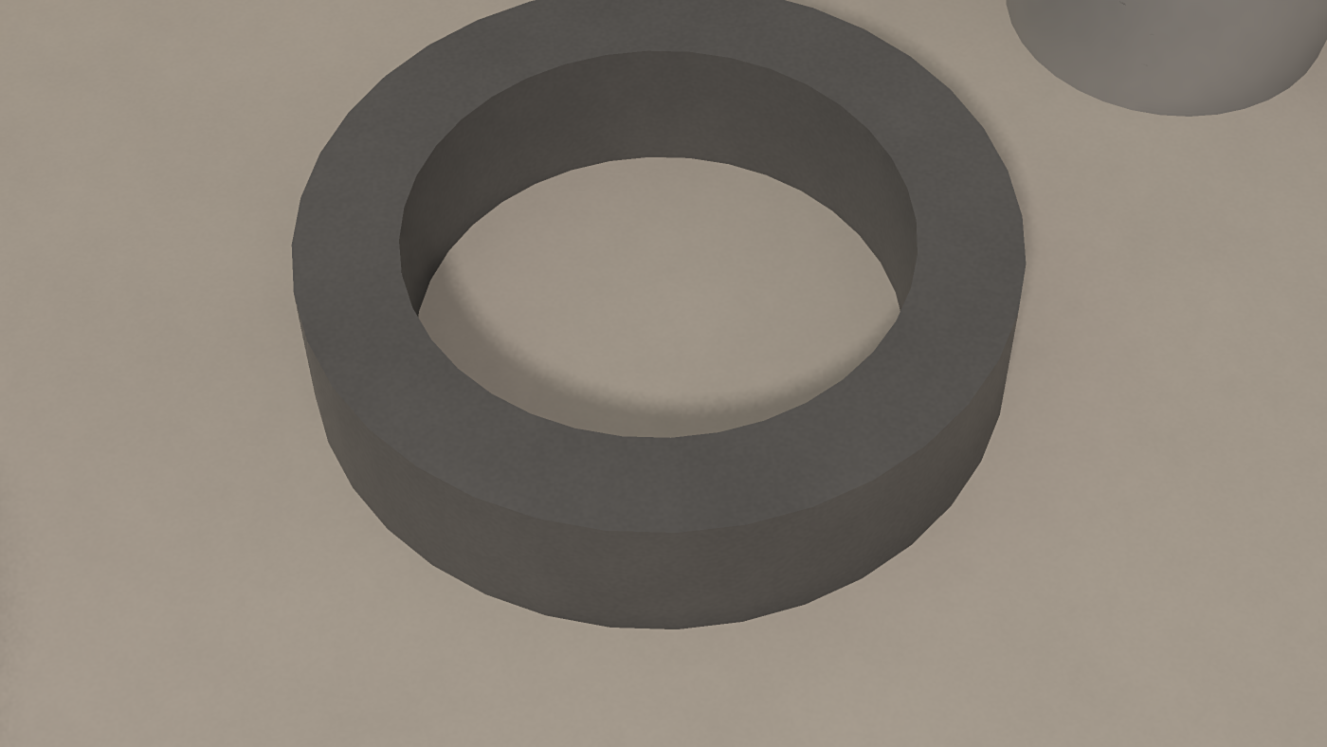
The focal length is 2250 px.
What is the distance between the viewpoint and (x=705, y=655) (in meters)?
0.313

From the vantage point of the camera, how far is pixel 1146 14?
0.358m

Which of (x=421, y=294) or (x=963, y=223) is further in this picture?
(x=421, y=294)

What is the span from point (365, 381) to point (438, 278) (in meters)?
0.047

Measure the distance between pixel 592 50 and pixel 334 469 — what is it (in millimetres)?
78

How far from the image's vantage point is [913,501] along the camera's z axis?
315mm

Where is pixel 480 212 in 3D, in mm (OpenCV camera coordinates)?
(-30, -26, 364)

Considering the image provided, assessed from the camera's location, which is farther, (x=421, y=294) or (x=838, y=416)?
(x=421, y=294)

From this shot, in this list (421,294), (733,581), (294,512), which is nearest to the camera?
(733,581)

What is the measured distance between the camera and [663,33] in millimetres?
357

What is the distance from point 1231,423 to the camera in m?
0.338

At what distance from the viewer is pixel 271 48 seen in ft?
1.279

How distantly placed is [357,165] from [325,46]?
0.058 m

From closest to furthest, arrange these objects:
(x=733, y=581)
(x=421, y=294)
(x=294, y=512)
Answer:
(x=733, y=581) → (x=294, y=512) → (x=421, y=294)

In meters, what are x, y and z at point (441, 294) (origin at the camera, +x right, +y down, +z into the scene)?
(-0.035, -0.012, 0.355)

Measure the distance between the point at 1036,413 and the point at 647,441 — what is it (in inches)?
2.63

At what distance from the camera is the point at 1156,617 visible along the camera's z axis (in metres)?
0.317

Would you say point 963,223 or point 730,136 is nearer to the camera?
point 963,223

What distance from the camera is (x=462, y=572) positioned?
1.047ft

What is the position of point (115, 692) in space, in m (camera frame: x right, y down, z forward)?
(-0.076, 0.044, 0.310)

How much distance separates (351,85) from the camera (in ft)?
1.260

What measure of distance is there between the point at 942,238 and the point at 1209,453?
0.169 ft

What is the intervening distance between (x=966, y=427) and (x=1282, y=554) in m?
0.051
